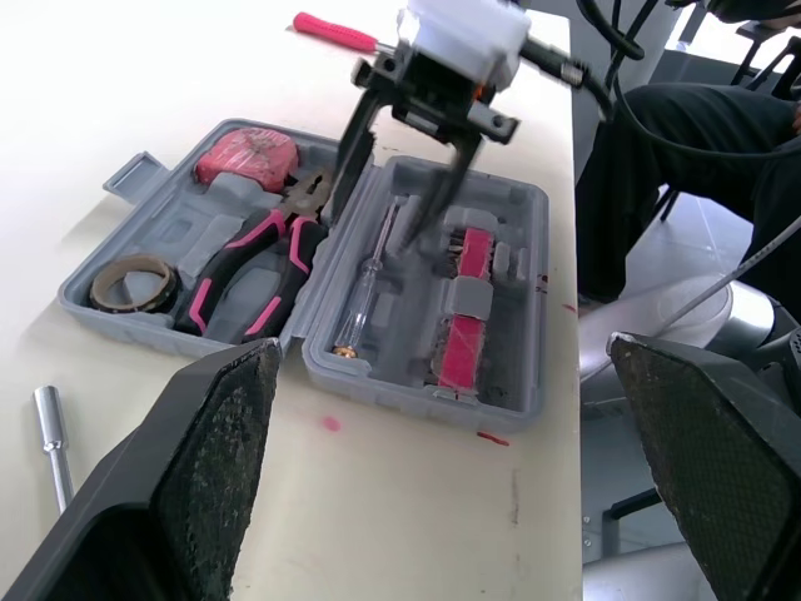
A grasp on the tape roll requires a jaw opening of about 0.042 m.
